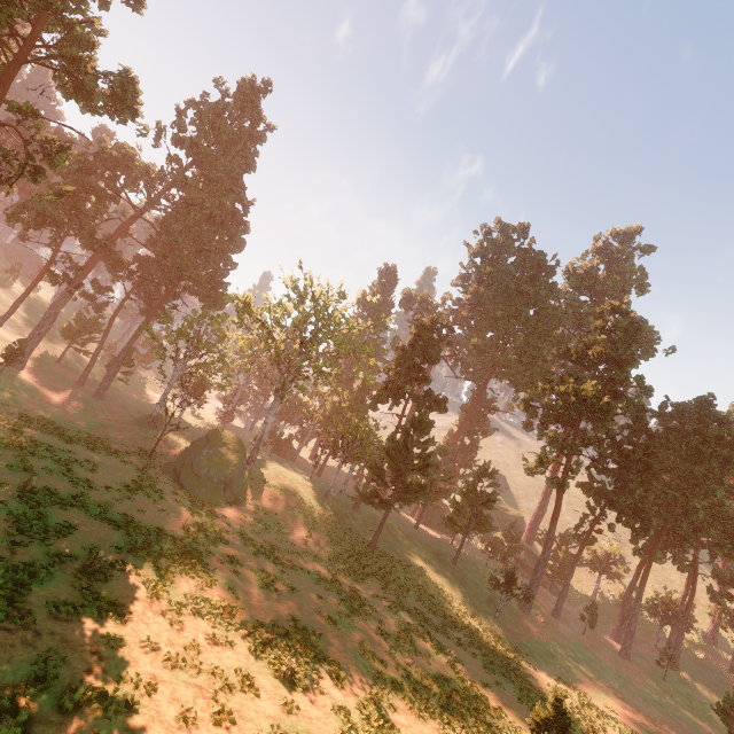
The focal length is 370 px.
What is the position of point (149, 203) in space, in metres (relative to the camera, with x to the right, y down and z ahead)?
(-22.93, -17.24, 38.72)

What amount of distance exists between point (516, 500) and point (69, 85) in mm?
85570

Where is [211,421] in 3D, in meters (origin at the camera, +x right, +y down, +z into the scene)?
(-25.04, 8.78, 59.12)

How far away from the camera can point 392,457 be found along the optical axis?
121ft

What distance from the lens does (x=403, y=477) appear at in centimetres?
3791

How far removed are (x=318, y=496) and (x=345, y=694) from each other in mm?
24378

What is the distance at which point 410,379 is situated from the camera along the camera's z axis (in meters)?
40.5

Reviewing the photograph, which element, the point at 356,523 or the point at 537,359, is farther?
the point at 537,359

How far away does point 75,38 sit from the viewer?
2264cm

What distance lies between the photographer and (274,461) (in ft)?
151

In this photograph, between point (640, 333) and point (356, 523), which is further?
point (640, 333)

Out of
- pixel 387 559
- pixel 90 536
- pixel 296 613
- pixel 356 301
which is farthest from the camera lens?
pixel 356 301

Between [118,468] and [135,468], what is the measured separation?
1.90m

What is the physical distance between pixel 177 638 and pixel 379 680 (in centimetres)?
986

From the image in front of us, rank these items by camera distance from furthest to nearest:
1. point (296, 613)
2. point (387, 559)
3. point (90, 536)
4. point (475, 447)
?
point (475, 447)
point (387, 559)
point (296, 613)
point (90, 536)

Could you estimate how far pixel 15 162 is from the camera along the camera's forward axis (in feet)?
171

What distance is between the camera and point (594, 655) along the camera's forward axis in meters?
36.3

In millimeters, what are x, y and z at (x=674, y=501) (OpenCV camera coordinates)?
(33930, 14848, 40438)

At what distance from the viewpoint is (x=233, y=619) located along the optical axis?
16984 millimetres

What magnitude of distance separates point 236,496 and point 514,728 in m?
23.9

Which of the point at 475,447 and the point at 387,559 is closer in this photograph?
the point at 387,559

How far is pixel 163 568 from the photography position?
17.5 meters

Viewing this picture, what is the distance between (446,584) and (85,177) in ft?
175
